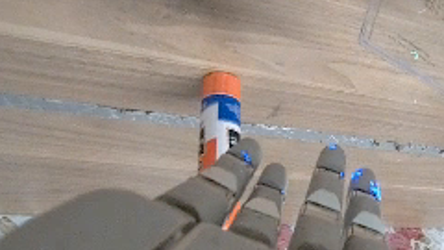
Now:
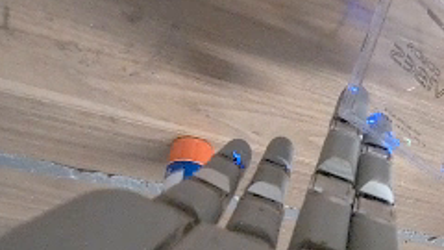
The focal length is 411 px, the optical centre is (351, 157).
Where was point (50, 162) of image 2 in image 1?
[94, 104]
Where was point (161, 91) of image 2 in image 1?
[192, 31]
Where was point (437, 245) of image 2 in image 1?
out of view
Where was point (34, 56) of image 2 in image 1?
[76, 7]
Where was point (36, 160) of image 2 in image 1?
[81, 103]
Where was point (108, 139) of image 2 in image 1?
[145, 80]
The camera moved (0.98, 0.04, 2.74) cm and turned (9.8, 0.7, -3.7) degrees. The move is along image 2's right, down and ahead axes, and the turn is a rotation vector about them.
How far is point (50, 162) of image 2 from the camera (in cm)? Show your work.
Match in image 1: (94, 104)
Lens distortion: small
With the camera's turn undone = (94, 104) rotated by (-9.8, -0.7, 3.7) degrees = (91, 158)
Shift in x = 91 - 50 = 41 px
Pixels from centre = 91 - 351 = -260 px
Depth = (focal length * move right - pixels from centre * move ahead) / shift = (411 * 0.98 - (-260) * 2.74) / 41 = (402.78 - (-712.4)) / 41 = 1115.18 / 41 = 27.2 cm
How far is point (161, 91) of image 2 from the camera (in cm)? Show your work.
Match in image 1: (192, 31)
Lens distortion: small, but non-square pixels can throw off triangulation
Estimated depth ~ 22.9 cm
